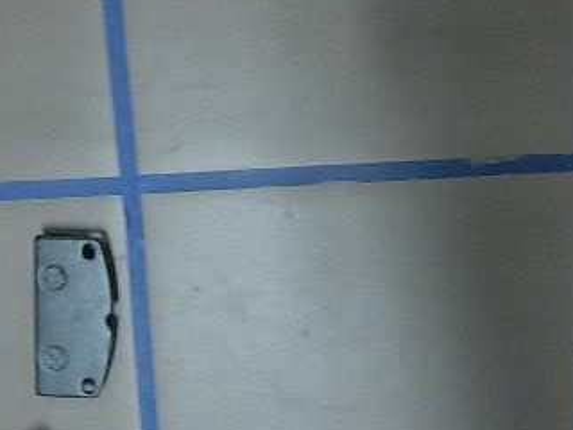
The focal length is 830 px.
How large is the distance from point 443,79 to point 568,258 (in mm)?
117

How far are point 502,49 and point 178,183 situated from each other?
7.15 inches

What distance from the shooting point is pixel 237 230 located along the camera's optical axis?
0.45 m

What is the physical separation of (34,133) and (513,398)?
0.29m

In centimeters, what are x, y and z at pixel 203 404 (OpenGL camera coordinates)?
(-4.6, -10.4, -47.0)

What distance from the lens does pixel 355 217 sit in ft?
1.45

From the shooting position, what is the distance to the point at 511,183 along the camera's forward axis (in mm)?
432

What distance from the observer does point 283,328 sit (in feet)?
1.50

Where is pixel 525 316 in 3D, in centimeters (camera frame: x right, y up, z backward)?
(12.9, -5.4, -44.9)

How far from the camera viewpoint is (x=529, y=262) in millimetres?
442

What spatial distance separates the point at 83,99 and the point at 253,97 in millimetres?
89

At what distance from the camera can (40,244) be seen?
444mm

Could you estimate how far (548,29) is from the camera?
1.352 ft

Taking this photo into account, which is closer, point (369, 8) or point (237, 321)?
point (369, 8)

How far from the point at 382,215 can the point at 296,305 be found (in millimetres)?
68

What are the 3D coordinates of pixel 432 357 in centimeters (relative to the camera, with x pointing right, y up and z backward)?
(8.0, -7.7, -45.7)

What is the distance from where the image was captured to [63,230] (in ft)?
1.47

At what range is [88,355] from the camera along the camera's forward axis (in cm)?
46.1

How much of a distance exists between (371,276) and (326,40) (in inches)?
5.04

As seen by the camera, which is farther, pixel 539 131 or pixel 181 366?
pixel 181 366

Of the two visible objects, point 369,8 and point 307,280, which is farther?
point 307,280
